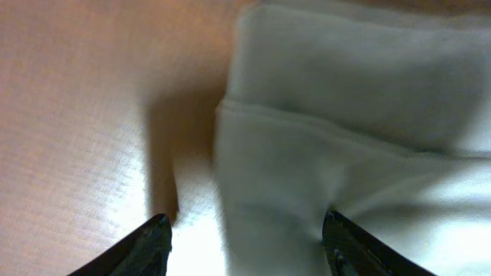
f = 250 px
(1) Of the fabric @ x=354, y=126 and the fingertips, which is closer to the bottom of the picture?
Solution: The fingertips are closer to the bottom edge than the fabric @ x=354, y=126.
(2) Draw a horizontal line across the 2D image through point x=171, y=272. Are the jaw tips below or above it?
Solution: In the 2D image, the jaw tips are above point x=171, y=272.
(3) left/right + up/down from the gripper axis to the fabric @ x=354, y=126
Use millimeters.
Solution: Go 42mm to the right and 34mm up.
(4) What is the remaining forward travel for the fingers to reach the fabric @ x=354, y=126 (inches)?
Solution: 0.7in forward.
